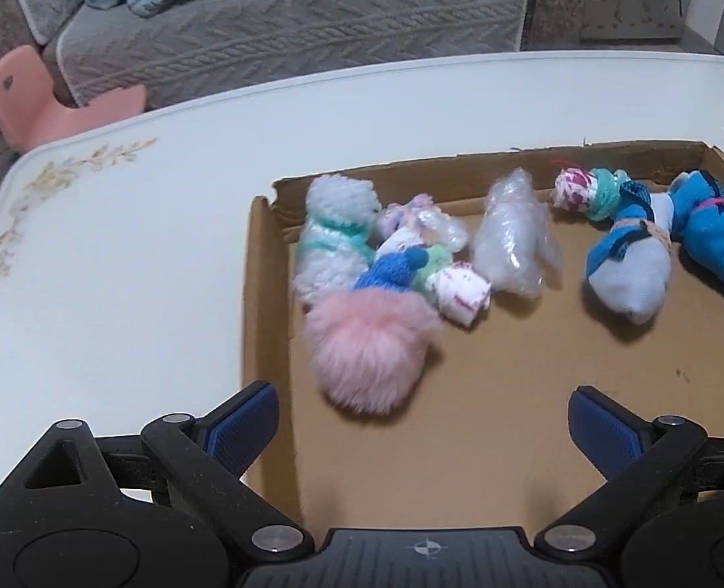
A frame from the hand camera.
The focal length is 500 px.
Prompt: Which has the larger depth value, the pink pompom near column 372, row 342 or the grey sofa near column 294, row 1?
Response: the grey sofa

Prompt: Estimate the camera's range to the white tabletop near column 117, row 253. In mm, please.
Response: approx. 361 mm

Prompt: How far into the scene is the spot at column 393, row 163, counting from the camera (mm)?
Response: approx. 303 mm

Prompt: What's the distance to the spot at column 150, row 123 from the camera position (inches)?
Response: approx. 18.3 in

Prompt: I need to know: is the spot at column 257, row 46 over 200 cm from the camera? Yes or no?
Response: no

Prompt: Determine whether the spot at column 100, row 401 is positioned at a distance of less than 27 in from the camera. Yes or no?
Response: yes

